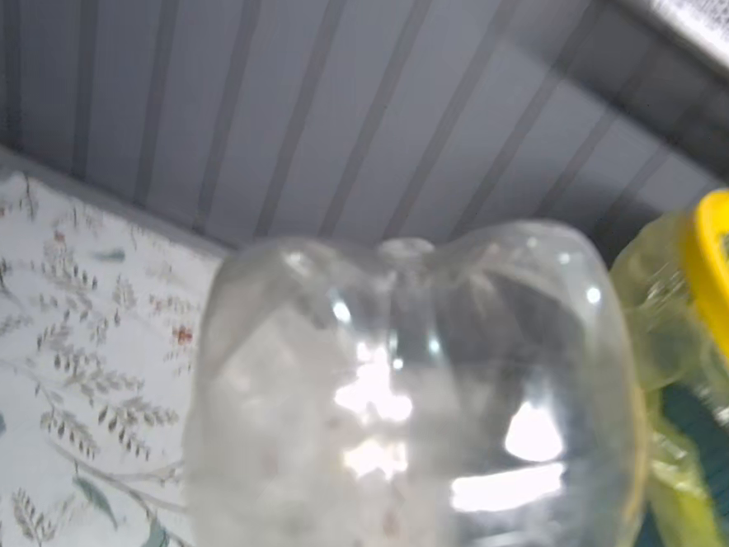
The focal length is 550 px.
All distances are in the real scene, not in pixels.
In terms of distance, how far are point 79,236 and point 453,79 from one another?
0.330m

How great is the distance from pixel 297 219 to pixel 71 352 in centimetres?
22.3

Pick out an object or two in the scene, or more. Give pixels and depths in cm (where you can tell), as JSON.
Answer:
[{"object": "bin", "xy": [704, 242], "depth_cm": 23.0}, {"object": "clear plastic bottle", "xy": [416, 440]}]

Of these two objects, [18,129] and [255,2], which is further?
[18,129]

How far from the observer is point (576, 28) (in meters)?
0.416

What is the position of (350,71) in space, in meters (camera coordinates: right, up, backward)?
(-0.008, 0.149, -0.469)

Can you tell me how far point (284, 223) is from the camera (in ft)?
1.854

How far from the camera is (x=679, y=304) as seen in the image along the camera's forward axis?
8.47 inches

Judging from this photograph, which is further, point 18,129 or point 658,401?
point 18,129

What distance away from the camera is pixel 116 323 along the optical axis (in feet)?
1.491

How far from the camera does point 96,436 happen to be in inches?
15.31

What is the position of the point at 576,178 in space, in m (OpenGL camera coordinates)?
(0.188, 0.077, -0.478)

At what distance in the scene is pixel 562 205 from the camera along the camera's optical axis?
1.626 feet

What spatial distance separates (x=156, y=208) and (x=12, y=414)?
0.817 ft

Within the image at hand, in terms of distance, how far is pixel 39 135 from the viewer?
560 millimetres

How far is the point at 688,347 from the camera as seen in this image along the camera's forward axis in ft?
0.646

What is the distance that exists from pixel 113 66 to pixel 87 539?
349mm
